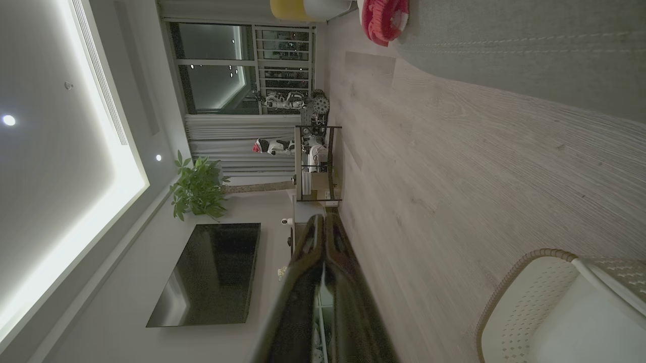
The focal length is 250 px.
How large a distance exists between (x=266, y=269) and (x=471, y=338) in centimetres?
208.0

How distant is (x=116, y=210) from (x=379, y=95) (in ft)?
10.684

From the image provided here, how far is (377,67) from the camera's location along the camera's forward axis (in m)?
1.424

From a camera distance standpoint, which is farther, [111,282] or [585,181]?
[111,282]

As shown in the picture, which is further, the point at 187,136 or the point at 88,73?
the point at 187,136

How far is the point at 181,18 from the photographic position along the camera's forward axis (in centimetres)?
312.9

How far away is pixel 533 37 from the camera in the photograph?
0.183 m

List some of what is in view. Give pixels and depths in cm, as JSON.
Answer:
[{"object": "leafy plant", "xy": [197, 189], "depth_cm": 352.6}, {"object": "dark television screen", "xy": [211, 272], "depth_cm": 249.1}]

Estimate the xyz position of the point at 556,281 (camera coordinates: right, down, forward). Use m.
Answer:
(0.365, 0.155, 0.382)

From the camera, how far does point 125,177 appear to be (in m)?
3.253

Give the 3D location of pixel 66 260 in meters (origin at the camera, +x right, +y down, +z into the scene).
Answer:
(-2.433, 0.747, 2.302)

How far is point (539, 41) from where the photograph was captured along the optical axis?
0.179 meters

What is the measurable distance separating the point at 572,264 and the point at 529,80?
0.836 feet

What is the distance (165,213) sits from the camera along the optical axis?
11.078 ft

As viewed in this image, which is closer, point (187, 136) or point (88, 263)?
point (88, 263)

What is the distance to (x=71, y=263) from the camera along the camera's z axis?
7.497 ft

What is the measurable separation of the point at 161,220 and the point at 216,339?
1931mm

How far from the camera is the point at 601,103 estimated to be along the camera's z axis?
0.179 m
